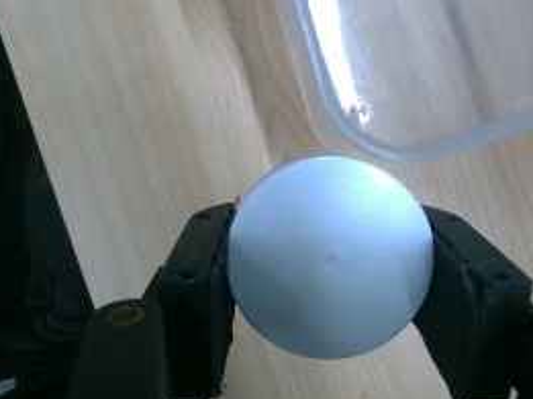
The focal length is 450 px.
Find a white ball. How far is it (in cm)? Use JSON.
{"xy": [331, 254], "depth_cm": 8.5}
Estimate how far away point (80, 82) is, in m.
0.254
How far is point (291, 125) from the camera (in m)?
0.256
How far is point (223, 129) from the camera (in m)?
0.256
